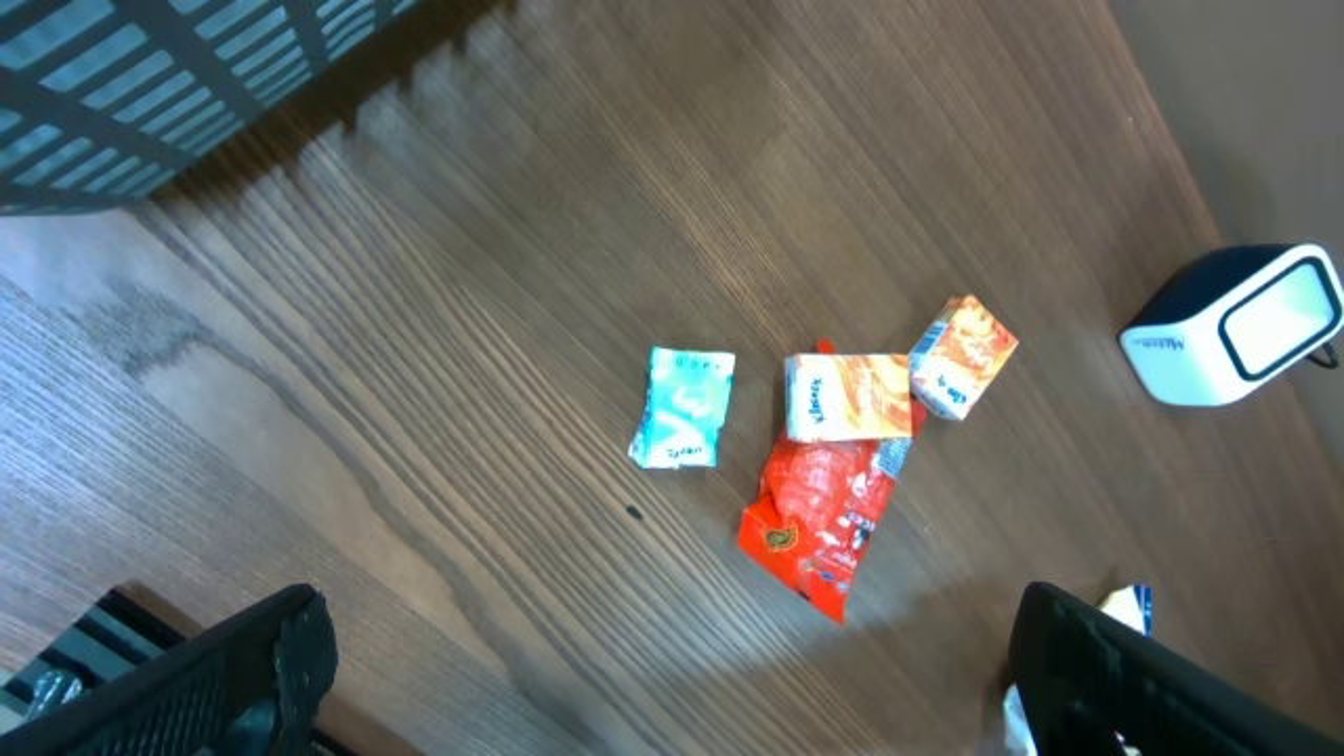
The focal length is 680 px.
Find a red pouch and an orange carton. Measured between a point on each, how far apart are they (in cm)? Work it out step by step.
Red pouch: pixel (809, 521), depth ≈ 43.2 cm
Orange carton: pixel (962, 349), depth ≈ 46.7 cm
Offset in the image plane ≈ 15.8 cm
Depth offset = 46.7 - 43.2 = 3.5 cm
Total distance = √(offset in the image plane² + depth offset²) = √(15.8² + 3.5²) = 16.2 cm
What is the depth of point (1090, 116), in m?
0.518
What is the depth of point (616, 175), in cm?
40.4
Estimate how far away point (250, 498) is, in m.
0.361
